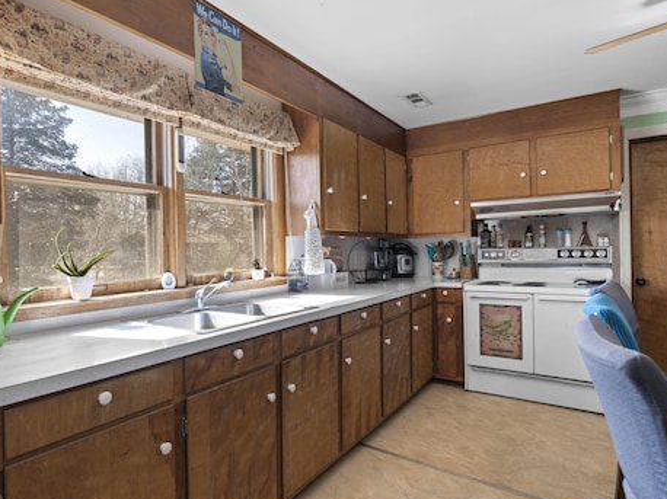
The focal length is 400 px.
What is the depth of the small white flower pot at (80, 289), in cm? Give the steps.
Edges: (66, 280), (95, 280)
Real size: about 12.6 cm
Apparent size = 95 - 66 = 29 px
Distance = focal length * real size / apparent size = 400 * 12.6 / 29 = 173.8 cm
